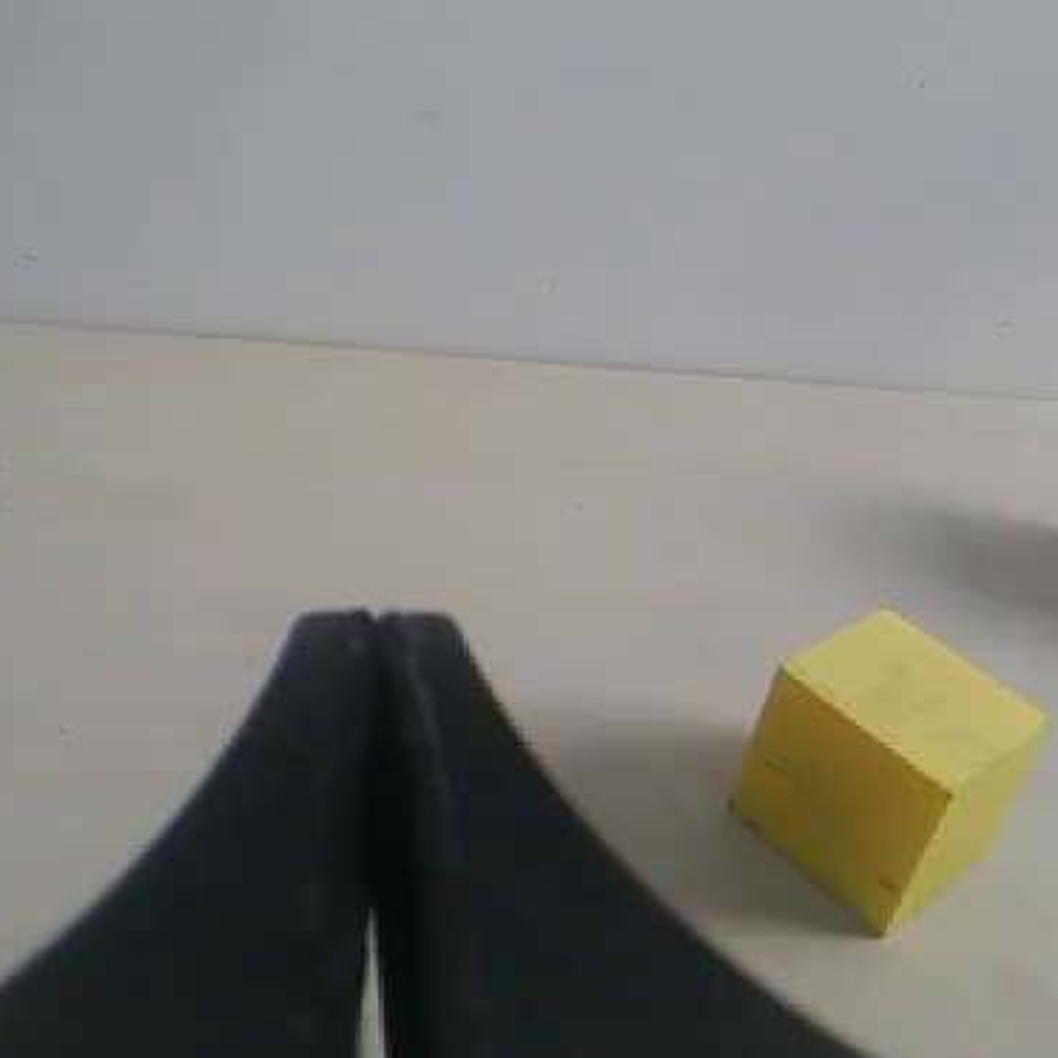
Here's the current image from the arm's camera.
Width across the yellow cube, please.
A) 3.9 cm
B) 8.1 cm
C) 35.3 cm
D) 16.9 cm
B

What is the depth value of the yellow cube?
A) 62.4 cm
B) 40.6 cm
B

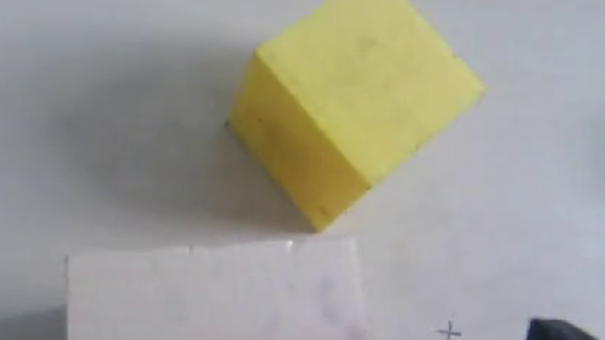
What is the depth value of the yellow cube?
A) 39.5 cm
B) 23.3 cm
C) 13.8 cm
B

